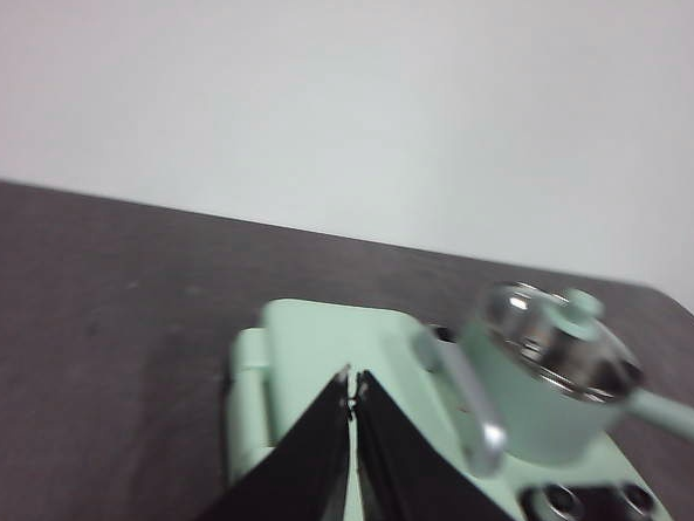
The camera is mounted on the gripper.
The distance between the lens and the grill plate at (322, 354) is 17.6 inches.
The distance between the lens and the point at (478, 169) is 33.6 inches.
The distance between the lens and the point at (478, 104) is 31.2 inches.
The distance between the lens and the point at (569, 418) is 16.8 inches.
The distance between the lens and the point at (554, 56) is 30.7 inches.
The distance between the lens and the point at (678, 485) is 22.7 inches.
